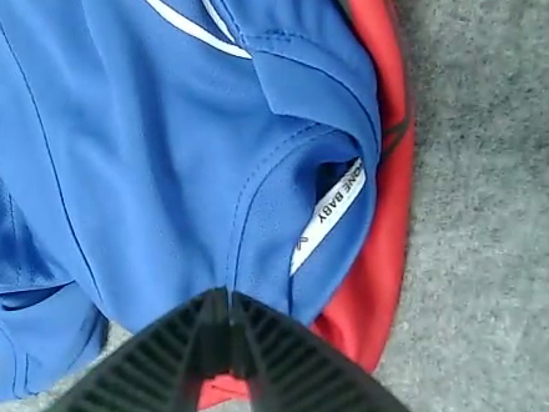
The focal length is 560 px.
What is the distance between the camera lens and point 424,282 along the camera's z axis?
228 millimetres

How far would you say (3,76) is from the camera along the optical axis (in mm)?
198

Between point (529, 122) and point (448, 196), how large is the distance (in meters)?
0.040

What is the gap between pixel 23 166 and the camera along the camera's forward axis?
0.199 metres

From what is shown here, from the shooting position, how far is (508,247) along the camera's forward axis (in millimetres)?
221

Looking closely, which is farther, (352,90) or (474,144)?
(474,144)

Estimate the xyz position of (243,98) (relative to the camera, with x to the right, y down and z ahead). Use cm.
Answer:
(-1.0, -3.5, 18.3)

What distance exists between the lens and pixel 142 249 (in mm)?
188

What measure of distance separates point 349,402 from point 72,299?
16.7cm

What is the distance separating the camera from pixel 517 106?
0.215m

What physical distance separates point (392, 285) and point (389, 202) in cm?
3.5

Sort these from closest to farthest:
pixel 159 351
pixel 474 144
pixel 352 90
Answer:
pixel 159 351
pixel 352 90
pixel 474 144

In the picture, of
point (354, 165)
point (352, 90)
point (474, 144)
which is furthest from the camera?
point (474, 144)

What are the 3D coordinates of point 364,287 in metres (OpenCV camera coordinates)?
(0.033, 0.030, 0.209)

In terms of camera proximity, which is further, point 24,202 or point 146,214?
point 24,202

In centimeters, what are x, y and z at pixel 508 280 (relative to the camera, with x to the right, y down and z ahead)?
(9.1, 2.9, 22.2)

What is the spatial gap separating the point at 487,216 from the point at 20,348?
20.1cm

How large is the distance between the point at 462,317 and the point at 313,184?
8.9 centimetres

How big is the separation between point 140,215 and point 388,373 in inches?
4.87

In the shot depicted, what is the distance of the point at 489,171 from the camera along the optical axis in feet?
0.719

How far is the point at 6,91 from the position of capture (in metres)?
0.198

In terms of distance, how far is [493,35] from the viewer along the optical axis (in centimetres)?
21.3

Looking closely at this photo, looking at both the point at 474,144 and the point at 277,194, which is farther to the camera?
the point at 474,144
